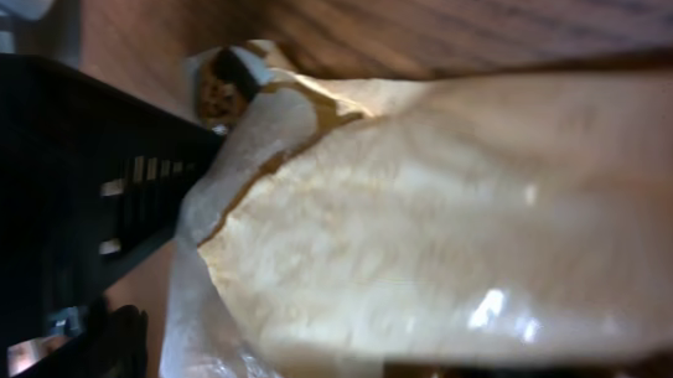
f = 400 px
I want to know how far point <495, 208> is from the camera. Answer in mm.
approximately 84 millimeters
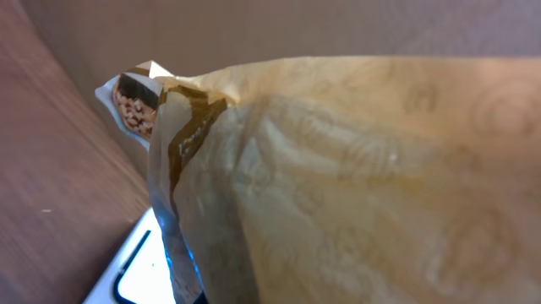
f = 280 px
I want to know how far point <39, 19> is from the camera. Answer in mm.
approximately 369 millimeters
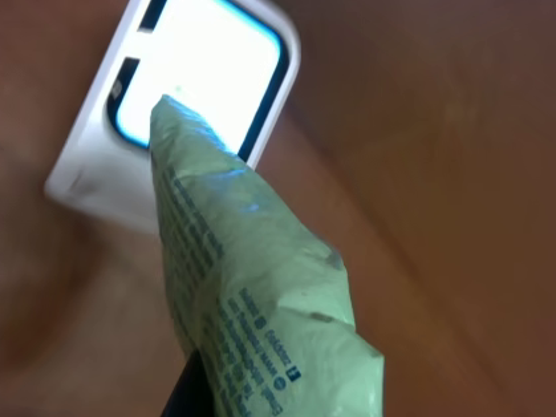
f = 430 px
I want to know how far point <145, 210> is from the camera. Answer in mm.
approximately 220 millimeters
